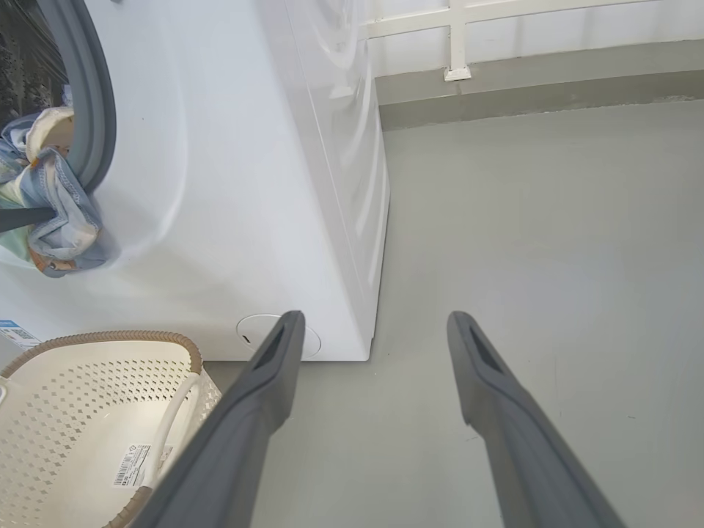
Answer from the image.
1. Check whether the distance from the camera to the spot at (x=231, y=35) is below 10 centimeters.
No.
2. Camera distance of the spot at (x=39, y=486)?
42.7 centimeters.
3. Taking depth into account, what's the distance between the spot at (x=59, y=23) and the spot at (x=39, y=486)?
50.5 centimeters.
